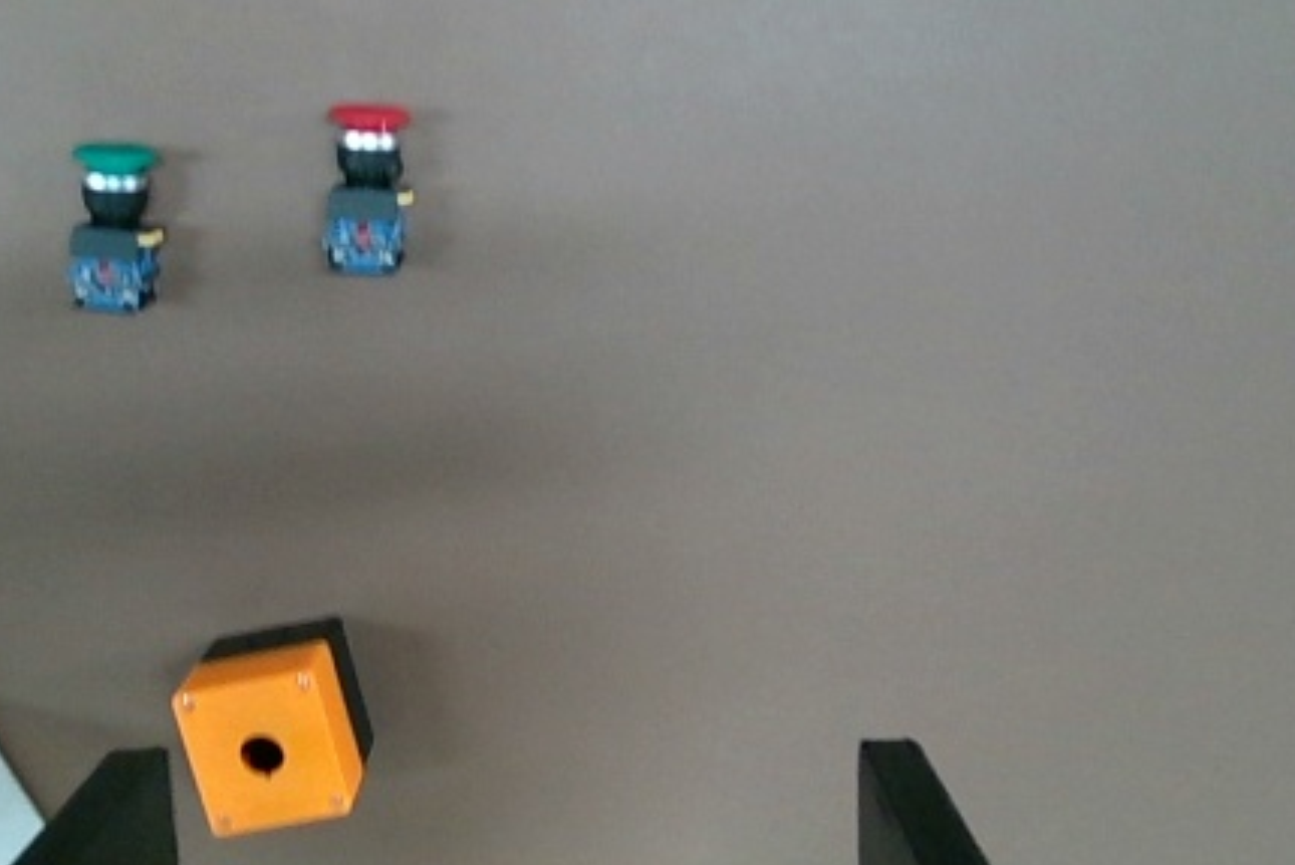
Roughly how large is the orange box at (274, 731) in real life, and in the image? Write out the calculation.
Real size ≈ 9.7 cm
Opposite edges: (250, 634), (297, 821)
Size in the image = √((297 − 250)² + (821 − 634)²) = 193 px
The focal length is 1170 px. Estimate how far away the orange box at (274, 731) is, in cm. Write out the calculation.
Distance from the camera = focal length × real size / size in the image = 1170 × 9.7 / 193 = 58.8 cm
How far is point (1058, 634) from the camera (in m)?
0.616
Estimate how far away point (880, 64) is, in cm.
55.6
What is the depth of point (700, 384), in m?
0.590
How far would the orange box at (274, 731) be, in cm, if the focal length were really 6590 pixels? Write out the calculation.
Distance from the camera = focal length × real size / size in the image = 6590 × 9.7 / 193 = 331.2 cm
